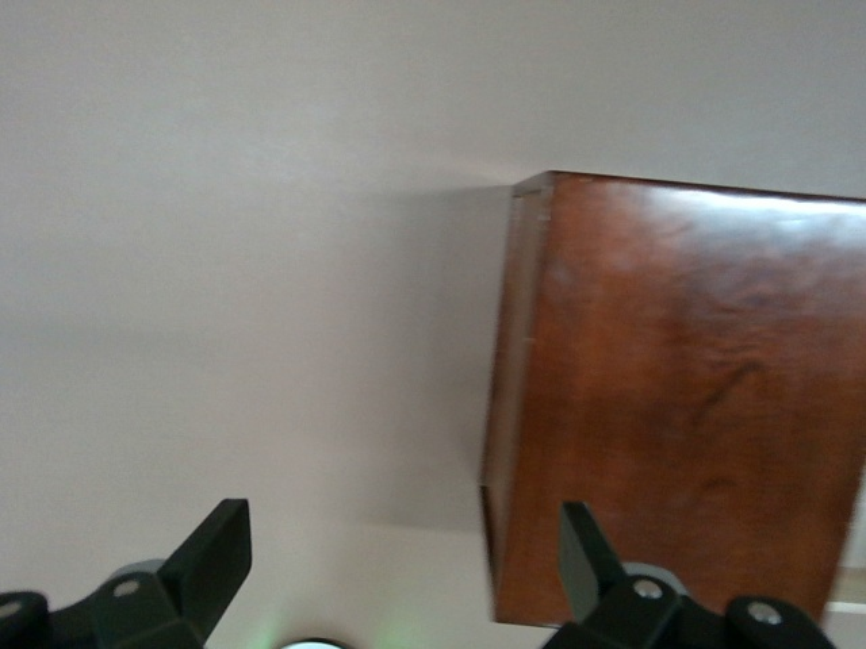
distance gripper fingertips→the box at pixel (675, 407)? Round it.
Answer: 27 centimetres
